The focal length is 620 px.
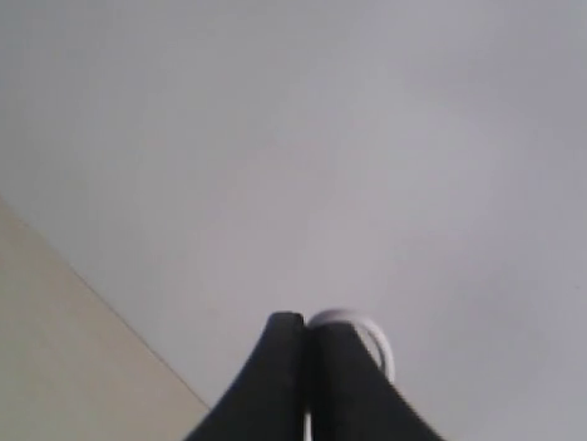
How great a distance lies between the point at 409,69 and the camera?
48.2 cm

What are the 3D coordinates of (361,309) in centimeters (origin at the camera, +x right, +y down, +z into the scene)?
(6.5, 8.5, 59.5)

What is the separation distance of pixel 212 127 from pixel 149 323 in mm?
308

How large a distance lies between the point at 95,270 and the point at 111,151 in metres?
0.189

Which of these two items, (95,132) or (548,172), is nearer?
(548,172)

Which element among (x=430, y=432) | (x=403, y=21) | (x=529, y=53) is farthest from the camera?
(x=403, y=21)

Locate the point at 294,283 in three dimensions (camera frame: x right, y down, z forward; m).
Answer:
(0.001, 0.064, 0.639)

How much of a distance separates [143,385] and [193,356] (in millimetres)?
71

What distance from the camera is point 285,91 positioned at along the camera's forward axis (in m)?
0.566

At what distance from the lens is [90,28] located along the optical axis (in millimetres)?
708

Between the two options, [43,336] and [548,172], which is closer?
[548,172]

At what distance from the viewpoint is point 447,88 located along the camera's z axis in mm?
468

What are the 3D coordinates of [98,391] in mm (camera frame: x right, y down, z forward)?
(-231, 202, 758)

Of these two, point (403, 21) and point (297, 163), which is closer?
point (403, 21)

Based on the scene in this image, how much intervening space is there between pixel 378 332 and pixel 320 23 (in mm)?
285

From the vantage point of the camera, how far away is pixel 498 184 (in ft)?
1.539

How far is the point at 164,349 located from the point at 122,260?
12.8 cm

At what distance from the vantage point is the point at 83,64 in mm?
739

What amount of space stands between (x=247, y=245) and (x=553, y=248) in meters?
0.317

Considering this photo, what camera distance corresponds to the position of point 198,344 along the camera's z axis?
0.768m

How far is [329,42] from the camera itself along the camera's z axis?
20.41 inches

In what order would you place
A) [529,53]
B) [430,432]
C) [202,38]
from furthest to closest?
[202,38]
[529,53]
[430,432]

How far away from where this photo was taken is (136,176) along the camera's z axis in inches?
29.25
